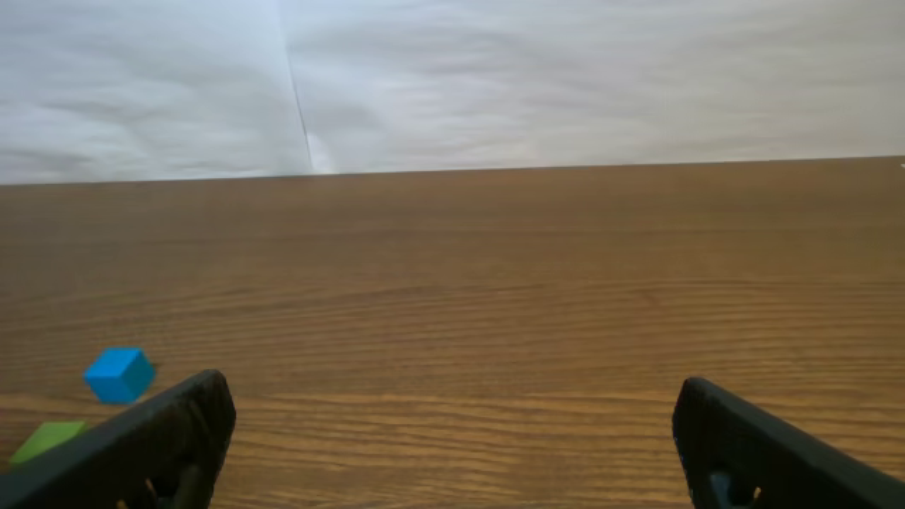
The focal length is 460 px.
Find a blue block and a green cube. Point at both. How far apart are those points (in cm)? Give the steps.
Blue block: at (120, 372), depth ≈ 31.1 cm
Green cube: at (51, 433), depth ≈ 26.7 cm
Difference across the image ≈ 2.6 cm
Depth difference = 31.1 − 26.7 = 4.4 cm
Straight-line distance = √(difference across the image² + depth difference²) = √(2.6² + 4.4²) = 5.1 cm
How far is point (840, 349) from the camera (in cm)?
32.9
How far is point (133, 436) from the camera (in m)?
0.07
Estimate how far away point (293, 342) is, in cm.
36.3
